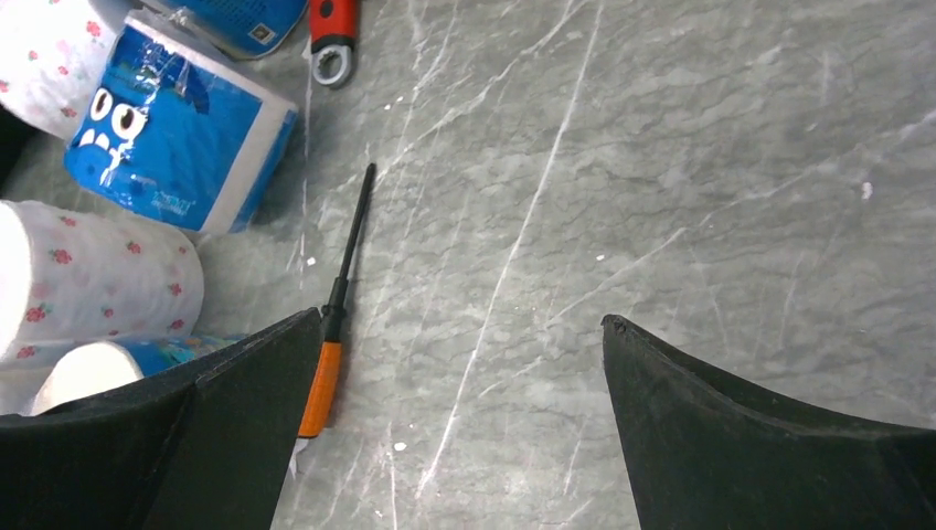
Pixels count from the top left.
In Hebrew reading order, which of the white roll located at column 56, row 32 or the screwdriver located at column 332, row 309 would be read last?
The white roll

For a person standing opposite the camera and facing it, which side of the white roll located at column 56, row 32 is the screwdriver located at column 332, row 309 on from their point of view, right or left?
Left

